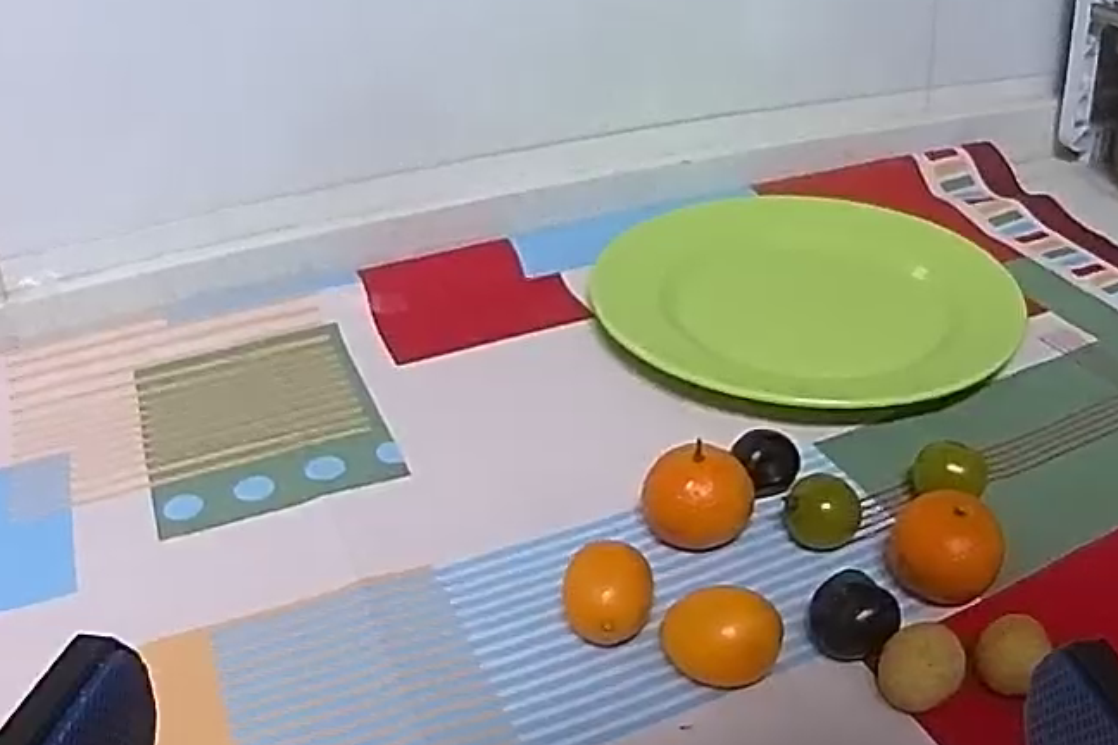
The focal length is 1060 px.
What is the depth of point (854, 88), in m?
0.66
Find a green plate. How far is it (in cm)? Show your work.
Location: (759, 299)
Edges: (588, 288), (1026, 317)
Size in pixels = sqrt((1026 - 588)^2 + (317 - 288)^2) = 439 px
Actual size: about 21.9 cm
Distance = focal length * actual size / size in pixels = 1060 * 21.9 / 439 = 52.9 cm
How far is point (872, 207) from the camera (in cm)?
60.7
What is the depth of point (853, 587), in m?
0.33
